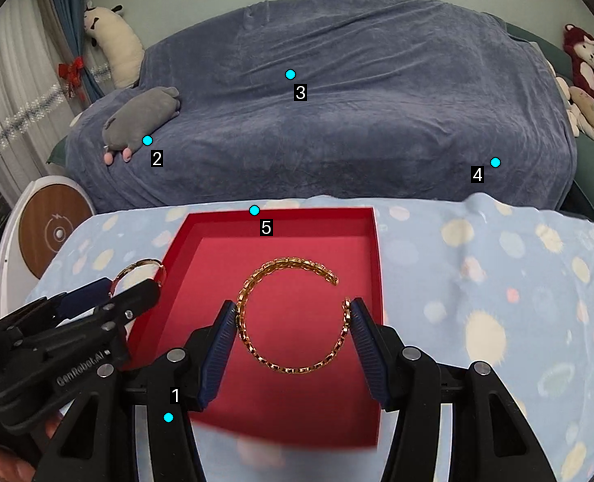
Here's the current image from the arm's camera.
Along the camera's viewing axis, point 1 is 4.5cm out.
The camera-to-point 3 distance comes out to 90.4cm.
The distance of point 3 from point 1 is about 113.9cm.
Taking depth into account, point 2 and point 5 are 92.9cm apart.
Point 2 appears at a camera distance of 89.5cm.
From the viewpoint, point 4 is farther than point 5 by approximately 30.3cm.
